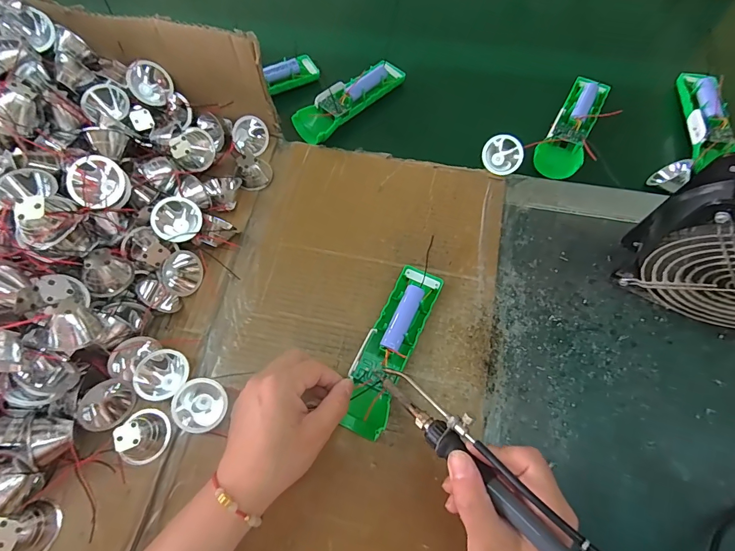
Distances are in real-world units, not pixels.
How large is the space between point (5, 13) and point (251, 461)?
437 mm

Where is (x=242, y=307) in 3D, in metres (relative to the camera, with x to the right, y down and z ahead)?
(-0.124, 0.032, 0.386)

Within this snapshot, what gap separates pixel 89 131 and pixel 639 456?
554mm

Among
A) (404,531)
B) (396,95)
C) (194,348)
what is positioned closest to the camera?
(404,531)

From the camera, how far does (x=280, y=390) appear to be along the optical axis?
27.3 centimetres

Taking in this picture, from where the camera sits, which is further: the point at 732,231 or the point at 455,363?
the point at 455,363

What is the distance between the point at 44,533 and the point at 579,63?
74.6cm

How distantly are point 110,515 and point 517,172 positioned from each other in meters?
0.487

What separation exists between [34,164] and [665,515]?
0.594m

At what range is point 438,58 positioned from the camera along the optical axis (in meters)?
0.615

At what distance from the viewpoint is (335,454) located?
0.333 meters

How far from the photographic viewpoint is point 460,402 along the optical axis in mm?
350

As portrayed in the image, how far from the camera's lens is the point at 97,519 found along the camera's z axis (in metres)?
0.295

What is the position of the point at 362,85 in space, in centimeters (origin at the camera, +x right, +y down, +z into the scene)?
(-0.6, -22.8, 46.4)

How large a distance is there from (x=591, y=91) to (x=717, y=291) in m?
0.252

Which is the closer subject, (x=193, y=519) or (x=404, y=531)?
(x=193, y=519)

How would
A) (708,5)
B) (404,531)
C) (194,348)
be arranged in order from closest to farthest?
(404,531)
(194,348)
(708,5)

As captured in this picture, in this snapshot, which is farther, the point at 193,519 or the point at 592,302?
the point at 592,302

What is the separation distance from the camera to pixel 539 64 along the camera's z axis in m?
0.550

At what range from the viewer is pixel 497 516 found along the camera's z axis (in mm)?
240

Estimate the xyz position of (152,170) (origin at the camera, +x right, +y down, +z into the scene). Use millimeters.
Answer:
(-203, -99, 366)

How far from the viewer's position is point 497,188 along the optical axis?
1.387 ft

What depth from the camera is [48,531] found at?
290mm
